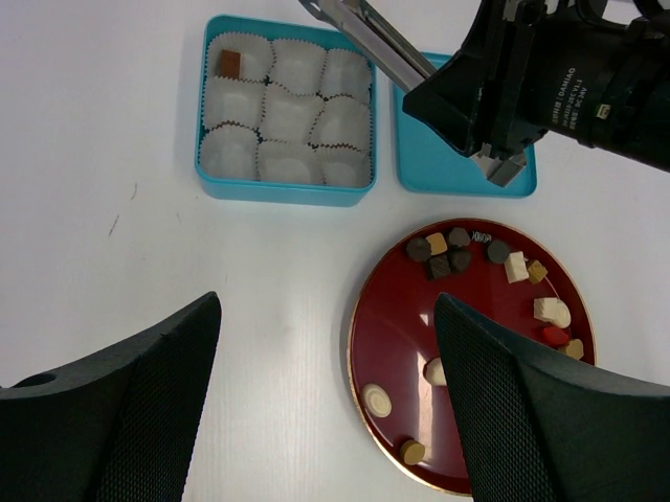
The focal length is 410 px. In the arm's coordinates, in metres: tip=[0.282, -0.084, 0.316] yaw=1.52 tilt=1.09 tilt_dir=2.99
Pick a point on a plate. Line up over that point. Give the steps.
Plate: at (392, 344)
Spot straight below the gripper: (276, 325)
Offset right in the image ≈ 0.128 m
Offset up in the image ≈ -0.021 m
Image right, in the arm's axes = (cos(yaw), sin(yaw)) = (cos(1.52), sin(1.52)) = (0.051, 0.999)
Image up, in the arm's axes = (-sin(yaw), cos(yaw)) = (-0.999, 0.051)
Move = offset right · image right + offset up · image up = 0.128 · (0.051, 0.999) + (-0.021) · (-0.999, 0.051) = (0.028, 0.127) m
Target = tip + move = (0.282, -0.084) + (0.028, 0.127) = (0.310, 0.043) m
Distance to move = √(0.028² + 0.127²) = 0.130 m
Lined up already (within 0.02 m)? 0.130 ≥ 0.02, so no
